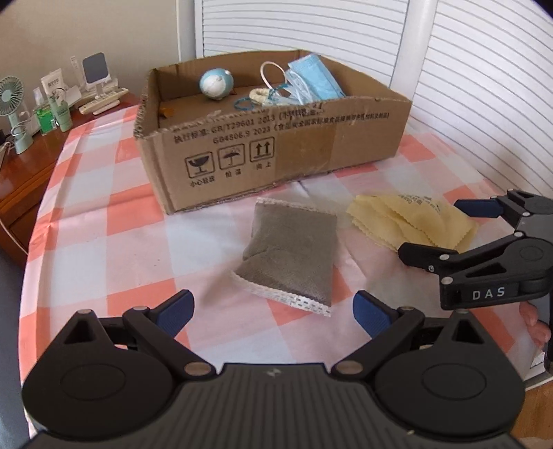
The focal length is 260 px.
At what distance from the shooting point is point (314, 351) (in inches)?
5.48

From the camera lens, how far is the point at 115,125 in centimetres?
30.3

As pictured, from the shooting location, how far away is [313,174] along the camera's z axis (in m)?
0.241

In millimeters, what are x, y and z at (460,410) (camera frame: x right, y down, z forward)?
(41, 39, 34)

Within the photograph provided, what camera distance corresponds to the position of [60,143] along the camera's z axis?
386 millimetres

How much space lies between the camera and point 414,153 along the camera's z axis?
0.284 metres

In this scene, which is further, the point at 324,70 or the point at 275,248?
the point at 324,70

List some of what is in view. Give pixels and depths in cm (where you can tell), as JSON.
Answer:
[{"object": "cardboard box", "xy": [276, 144], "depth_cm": 18.9}, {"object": "wooden bedside cabinet", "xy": [31, 172]}, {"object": "pink-and-white checked tablecloth", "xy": [103, 207], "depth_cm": 20.1}, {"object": "grey fabric pouch", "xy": [290, 255], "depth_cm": 16.3}, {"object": "folded yellow wiping cloth", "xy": [411, 220], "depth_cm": 19.5}, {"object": "round blue-white plush", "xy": [216, 83], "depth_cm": 29.2}]

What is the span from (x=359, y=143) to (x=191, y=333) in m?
0.209

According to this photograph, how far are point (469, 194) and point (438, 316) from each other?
181 mm

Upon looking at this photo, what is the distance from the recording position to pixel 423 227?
0.192 meters

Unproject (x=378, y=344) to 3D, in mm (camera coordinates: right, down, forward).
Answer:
(31, 34, 67)

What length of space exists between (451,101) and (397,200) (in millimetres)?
312

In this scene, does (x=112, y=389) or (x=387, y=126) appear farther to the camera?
(x=387, y=126)

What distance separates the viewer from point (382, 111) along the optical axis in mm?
201

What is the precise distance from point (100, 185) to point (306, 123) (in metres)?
0.211

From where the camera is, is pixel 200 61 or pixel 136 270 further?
pixel 200 61

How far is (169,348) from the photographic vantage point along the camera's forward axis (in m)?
0.065
